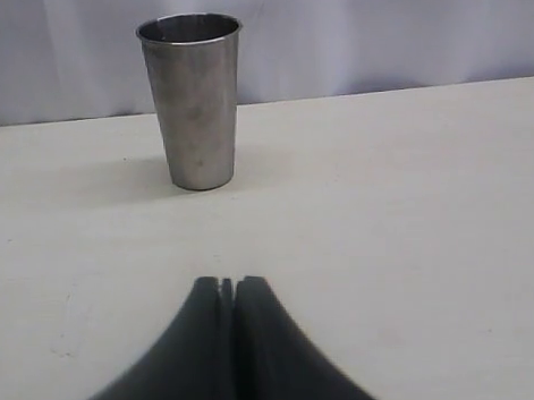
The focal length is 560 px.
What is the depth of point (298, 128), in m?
0.615
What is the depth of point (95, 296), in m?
0.402
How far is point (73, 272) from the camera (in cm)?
42.6
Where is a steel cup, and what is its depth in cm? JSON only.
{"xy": [193, 101], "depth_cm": 46.1}
